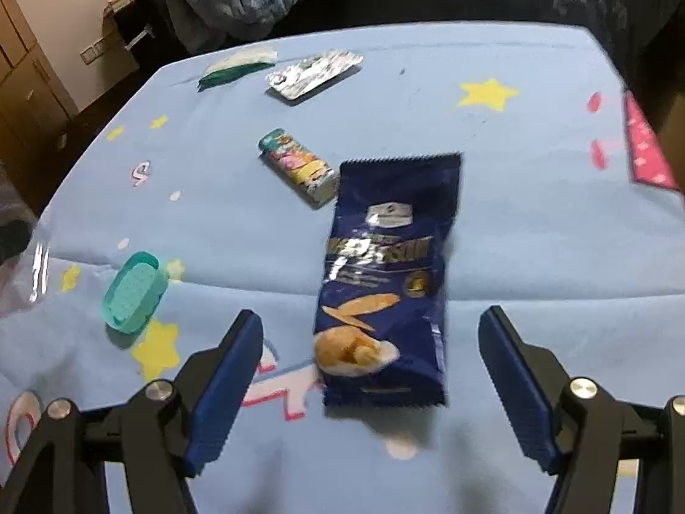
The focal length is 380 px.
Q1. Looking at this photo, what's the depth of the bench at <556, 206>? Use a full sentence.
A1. The distance from the camera to the bench at <556, 206> is 196 millimeters.

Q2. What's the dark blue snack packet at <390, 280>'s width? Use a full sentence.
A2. The physical width of the dark blue snack packet at <390, 280> comes out to 59 millimeters.

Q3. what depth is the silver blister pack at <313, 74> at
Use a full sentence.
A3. From the viewpoint of this photo, the silver blister pack at <313, 74> is 324 millimeters away.

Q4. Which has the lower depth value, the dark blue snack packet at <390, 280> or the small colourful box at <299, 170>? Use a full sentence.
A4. Of the dark blue snack packet at <390, 280> and the small colourful box at <299, 170>, the one in front from the camera's view is the dark blue snack packet.

